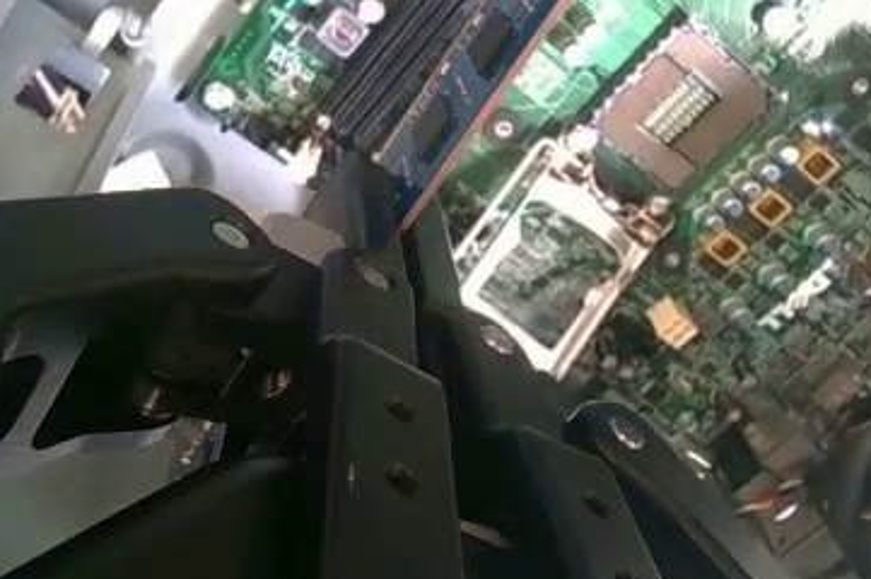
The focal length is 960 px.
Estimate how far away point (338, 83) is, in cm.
27.2
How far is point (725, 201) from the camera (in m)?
0.29
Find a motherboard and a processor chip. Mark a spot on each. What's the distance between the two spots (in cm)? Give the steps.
Motherboard: at (756, 133), depth ≈ 28.8 cm
Processor chip: at (691, 102), depth ≈ 28.2 cm
Gap in the image plane ≈ 2.4 cm
Depth gap = 28.8 - 28.2 = 0.6 cm
Total distance = √(gap in the image plane² + depth gap²) = √(2.4² + 0.6²) = 2.5 cm
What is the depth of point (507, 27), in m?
0.14
